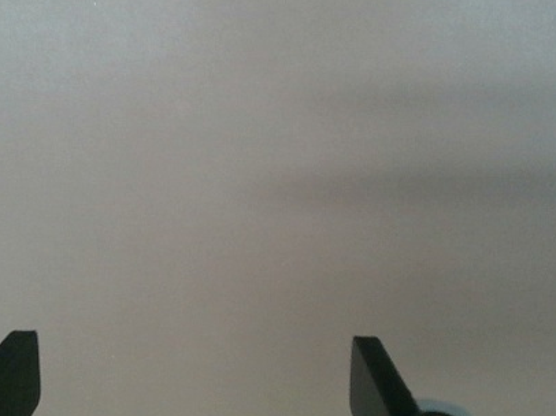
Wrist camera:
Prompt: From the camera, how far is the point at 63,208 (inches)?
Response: roughly 22.6 in

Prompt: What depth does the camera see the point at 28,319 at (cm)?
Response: roughly 60.6 cm

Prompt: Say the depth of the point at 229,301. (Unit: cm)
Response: roughly 61.6 cm

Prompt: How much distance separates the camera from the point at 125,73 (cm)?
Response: roughly 54.0 cm

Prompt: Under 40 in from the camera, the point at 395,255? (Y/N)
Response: Y

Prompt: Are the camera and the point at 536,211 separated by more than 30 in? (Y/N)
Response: N

